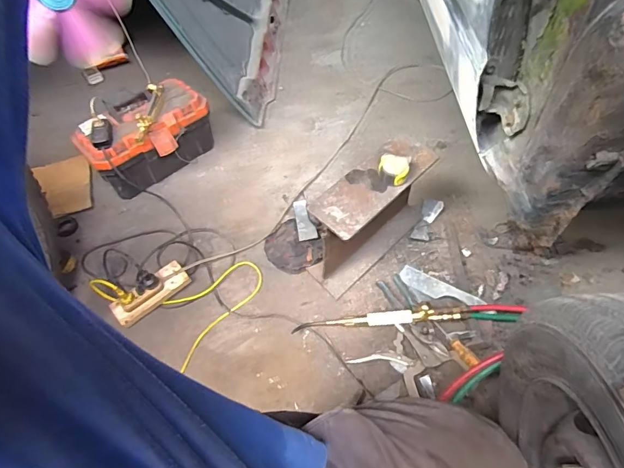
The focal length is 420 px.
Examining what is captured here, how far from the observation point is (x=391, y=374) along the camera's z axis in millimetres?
957

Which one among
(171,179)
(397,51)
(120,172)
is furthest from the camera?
(397,51)

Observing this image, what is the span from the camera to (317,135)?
58.26 inches

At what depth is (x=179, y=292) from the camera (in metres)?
1.104

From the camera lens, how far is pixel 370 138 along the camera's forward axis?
56.95 inches

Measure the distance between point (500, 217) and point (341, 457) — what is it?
2.976 ft

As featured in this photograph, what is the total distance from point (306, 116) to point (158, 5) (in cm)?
58.3

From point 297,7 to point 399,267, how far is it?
1477mm

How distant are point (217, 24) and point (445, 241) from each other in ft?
3.395

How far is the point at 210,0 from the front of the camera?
1.441 m

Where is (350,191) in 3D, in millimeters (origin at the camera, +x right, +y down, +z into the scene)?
(86, -94, 952)

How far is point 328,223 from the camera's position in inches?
35.64

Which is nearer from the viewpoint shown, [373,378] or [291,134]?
[373,378]

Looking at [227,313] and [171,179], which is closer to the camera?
[227,313]

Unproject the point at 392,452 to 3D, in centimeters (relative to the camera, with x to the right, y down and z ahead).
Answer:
(9.8, 26.8, 51.6)

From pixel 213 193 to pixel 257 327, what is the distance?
49.3 cm

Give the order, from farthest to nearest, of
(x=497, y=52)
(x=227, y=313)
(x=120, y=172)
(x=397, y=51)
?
(x=397, y=51)
(x=120, y=172)
(x=227, y=313)
(x=497, y=52)

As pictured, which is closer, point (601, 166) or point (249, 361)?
point (601, 166)

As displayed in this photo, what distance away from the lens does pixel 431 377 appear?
95.0cm

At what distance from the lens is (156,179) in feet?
4.430

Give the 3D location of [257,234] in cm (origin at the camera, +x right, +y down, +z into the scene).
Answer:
(-16.0, 0.0, 122.4)

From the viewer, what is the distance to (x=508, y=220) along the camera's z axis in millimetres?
1182

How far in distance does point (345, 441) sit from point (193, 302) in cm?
68.4
